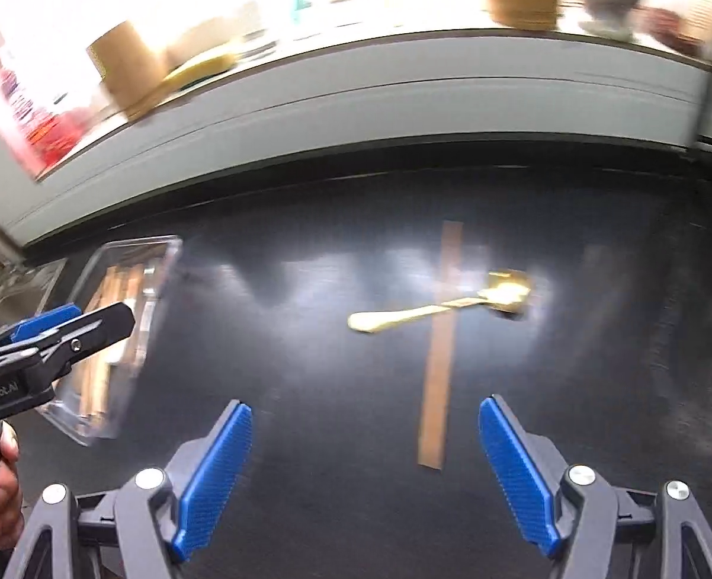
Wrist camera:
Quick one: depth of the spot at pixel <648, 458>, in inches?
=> 7.5 inches.
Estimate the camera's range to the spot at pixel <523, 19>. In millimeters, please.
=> 263 millimeters.
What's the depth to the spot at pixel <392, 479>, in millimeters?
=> 243 millimeters.
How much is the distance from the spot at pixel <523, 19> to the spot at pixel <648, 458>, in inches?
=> 16.4 inches.
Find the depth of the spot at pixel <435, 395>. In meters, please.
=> 0.273 meters.
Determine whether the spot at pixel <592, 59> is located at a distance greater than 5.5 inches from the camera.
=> Yes.
